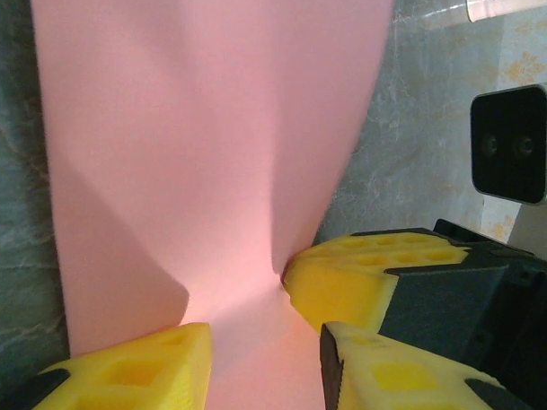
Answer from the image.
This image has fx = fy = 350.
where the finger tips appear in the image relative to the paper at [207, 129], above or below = below
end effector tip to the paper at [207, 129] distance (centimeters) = 5.8
